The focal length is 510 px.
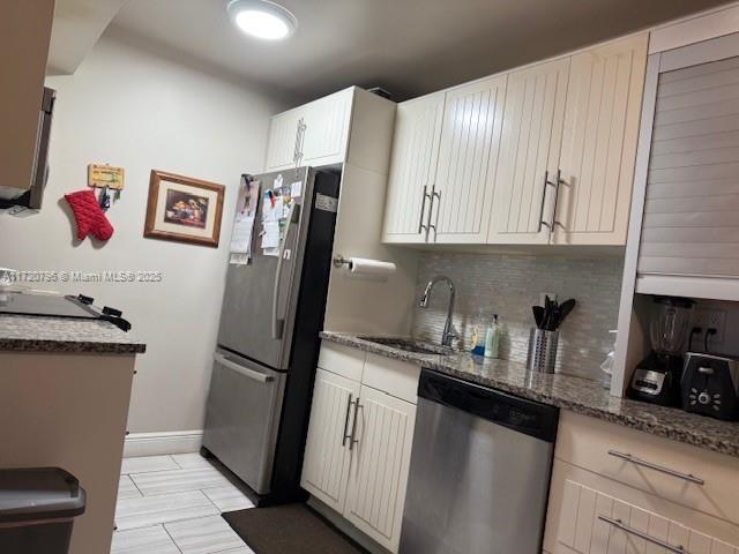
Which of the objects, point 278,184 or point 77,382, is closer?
point 77,382

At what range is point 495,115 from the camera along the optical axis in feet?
7.61

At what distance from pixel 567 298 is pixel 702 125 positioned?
0.94 m

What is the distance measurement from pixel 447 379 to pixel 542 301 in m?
0.76

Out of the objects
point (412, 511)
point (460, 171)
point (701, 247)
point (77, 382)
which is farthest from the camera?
point (460, 171)

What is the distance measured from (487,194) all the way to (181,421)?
2.33 meters

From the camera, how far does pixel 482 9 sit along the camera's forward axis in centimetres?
219

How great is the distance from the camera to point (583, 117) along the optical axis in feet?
6.50

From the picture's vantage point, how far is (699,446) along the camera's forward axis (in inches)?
50.6

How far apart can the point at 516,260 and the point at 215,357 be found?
6.29ft

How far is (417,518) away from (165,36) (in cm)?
285

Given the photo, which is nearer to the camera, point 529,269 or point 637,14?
point 637,14

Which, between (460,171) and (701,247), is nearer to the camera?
(701,247)

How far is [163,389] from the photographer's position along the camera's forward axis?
312cm

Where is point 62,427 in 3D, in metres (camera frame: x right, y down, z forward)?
(-0.80, 0.39, 1.32)

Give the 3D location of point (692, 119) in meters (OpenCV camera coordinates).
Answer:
(1.05, -0.51, 1.65)

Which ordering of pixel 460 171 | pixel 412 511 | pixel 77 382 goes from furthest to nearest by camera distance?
pixel 460 171 > pixel 412 511 > pixel 77 382

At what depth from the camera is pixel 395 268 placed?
9.67ft

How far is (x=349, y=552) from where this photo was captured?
227 cm

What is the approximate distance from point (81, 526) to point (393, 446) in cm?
120

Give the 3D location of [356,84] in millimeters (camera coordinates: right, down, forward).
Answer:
(-84, -1223, 3215)

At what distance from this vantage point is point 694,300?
180cm

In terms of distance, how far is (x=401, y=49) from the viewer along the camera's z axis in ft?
8.72
